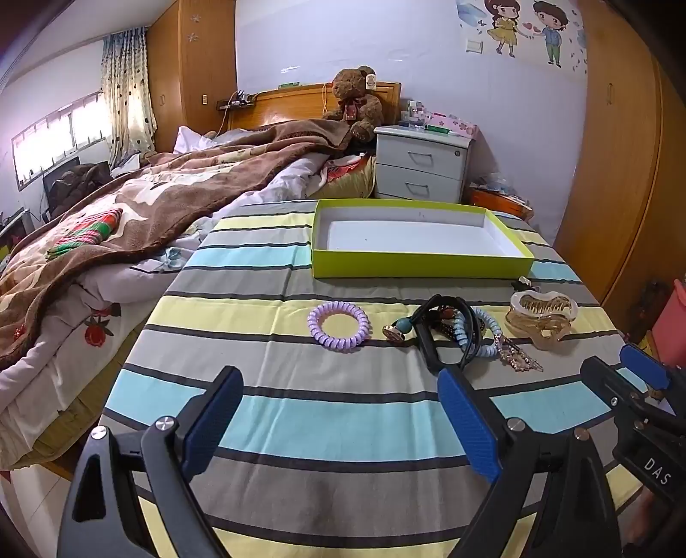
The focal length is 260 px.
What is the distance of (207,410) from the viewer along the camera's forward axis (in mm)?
76

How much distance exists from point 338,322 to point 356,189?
927 mm

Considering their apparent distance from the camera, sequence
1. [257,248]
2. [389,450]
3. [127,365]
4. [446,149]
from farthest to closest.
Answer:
[446,149], [257,248], [127,365], [389,450]

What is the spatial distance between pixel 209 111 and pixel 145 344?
87.10 inches

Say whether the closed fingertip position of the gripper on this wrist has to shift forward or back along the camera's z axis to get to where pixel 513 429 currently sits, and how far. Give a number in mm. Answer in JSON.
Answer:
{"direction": "back", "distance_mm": 67}

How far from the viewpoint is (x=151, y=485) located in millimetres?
40

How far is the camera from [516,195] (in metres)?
1.130

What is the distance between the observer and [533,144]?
3.075 ft

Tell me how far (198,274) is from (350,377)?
223mm

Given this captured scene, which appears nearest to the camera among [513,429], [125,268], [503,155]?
[513,429]

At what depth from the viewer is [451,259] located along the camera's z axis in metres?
0.262

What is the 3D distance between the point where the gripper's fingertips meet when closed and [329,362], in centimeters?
7.3

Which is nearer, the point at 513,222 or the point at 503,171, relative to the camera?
the point at 513,222

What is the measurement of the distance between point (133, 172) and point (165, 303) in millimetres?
1817

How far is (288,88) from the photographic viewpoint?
138.4cm

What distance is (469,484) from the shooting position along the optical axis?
12.1 cm

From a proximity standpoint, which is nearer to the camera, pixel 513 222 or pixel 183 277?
pixel 183 277

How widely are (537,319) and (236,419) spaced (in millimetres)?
265

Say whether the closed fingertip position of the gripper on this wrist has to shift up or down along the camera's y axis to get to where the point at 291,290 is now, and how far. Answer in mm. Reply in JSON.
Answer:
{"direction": "up", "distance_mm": 40}

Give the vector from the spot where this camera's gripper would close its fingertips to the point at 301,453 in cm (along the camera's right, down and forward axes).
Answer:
(-2.4, 6.5, 1.5)

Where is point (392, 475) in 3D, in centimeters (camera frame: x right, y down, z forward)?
(3.3, 11.1, 13.3)

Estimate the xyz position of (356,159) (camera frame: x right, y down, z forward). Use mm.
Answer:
(75, -604, 1063)

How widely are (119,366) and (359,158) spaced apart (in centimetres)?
116.0

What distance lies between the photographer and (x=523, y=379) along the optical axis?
17.9cm

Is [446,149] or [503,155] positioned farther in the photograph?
[503,155]

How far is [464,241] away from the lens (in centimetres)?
34.7

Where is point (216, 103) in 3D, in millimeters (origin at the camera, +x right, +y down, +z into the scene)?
(-1004, -1576, 1564)
